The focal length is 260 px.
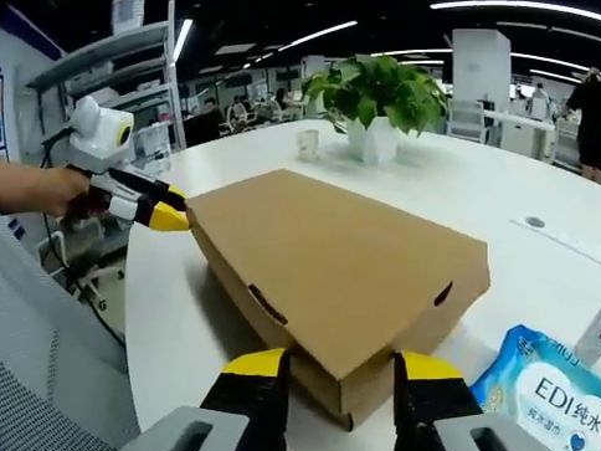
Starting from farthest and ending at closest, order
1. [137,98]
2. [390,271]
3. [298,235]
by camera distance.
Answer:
[137,98] > [298,235] > [390,271]

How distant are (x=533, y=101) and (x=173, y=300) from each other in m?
5.740

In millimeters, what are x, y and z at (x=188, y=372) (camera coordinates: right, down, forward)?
(-110, 134, 202)

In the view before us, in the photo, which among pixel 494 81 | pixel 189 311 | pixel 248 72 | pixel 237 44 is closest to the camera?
pixel 189 311

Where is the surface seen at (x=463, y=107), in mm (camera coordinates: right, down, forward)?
(1912, -1462, 2495)

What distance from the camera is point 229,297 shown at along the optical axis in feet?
0.947

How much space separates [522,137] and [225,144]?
291.0cm

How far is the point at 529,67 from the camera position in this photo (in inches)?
132.93

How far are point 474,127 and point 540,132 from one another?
2.776 ft

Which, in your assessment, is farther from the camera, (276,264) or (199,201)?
(199,201)

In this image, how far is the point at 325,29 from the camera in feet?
14.752

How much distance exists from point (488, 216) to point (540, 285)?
7.13 inches

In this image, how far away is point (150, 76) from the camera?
9.357ft

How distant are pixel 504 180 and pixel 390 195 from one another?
33.0 centimetres

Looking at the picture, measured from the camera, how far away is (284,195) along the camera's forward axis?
23.1 centimetres

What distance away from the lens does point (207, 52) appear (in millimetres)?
4787

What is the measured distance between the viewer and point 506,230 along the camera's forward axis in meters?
0.322

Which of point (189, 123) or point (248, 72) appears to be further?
point (248, 72)

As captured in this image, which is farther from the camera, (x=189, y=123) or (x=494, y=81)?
(x=494, y=81)

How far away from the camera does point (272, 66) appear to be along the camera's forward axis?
5560mm

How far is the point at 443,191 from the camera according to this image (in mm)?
472

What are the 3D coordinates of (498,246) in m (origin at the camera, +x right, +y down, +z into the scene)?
(0.275, 0.029, 0.292)

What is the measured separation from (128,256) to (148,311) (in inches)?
7.31
